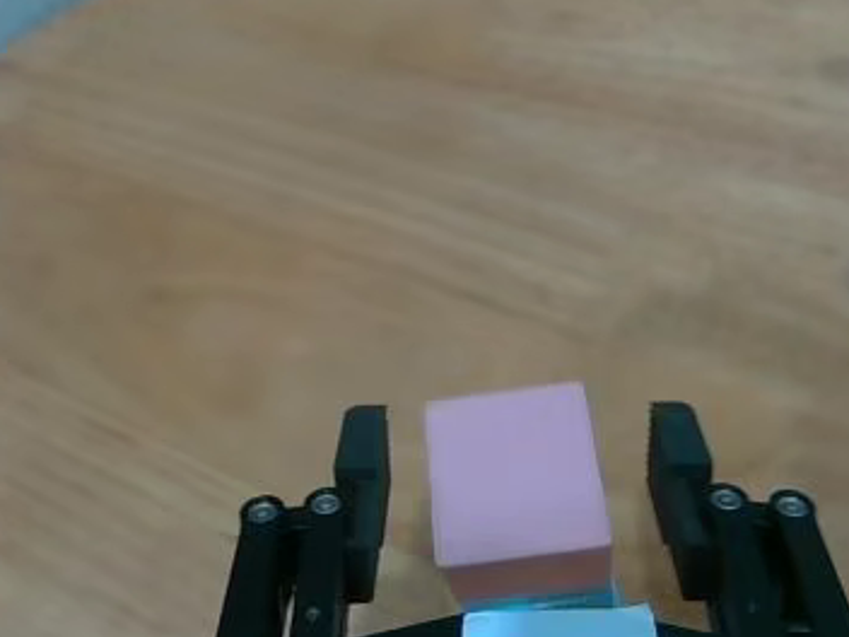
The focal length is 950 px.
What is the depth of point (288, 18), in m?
0.376
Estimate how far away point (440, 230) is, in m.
0.306
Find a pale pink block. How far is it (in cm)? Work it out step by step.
Pixel: (522, 519)
Edges: (433, 504), (601, 483)
Span in the image = sqrt((601 - 433)^2 + (504 - 483)^2) = 169 px
Physical span: about 2.9 cm
Distance = focal length * physical span / span in the image = 950 * 2.9 / 169 = 16.3 cm
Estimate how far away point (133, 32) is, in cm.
38.3
